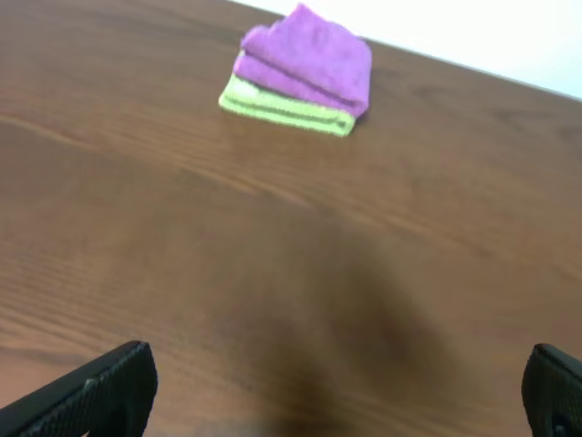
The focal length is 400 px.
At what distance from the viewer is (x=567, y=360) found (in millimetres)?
74

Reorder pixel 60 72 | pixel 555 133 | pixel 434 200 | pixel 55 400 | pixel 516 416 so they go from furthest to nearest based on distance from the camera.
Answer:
pixel 555 133 → pixel 60 72 → pixel 434 200 → pixel 516 416 → pixel 55 400

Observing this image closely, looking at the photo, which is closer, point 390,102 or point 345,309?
point 345,309

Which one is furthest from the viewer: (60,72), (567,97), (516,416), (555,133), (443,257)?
(567,97)

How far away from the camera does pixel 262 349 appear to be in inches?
12.13

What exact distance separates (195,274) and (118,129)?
19.1 centimetres

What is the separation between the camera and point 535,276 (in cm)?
37.0

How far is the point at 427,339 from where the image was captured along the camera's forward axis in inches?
12.70

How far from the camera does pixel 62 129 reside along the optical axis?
1.389 ft

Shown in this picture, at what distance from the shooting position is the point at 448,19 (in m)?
0.563

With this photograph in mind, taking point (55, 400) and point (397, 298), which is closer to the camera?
point (55, 400)

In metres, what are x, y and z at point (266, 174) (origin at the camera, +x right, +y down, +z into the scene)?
(-0.024, -0.044, 0.414)

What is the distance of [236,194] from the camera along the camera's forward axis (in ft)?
1.296

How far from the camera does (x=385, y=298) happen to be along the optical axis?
0.341m

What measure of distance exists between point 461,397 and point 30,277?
343 mm

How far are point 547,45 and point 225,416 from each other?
0.633 m

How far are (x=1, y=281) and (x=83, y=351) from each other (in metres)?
0.089

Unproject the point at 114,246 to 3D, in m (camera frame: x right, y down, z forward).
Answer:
(-0.144, 0.023, 0.350)

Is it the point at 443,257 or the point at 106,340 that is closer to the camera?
the point at 106,340

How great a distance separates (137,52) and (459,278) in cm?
45.6

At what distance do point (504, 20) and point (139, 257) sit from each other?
56.7 centimetres

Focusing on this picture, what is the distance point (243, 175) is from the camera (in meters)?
0.410

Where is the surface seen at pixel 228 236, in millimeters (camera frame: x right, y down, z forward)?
(-54, 16, 366)
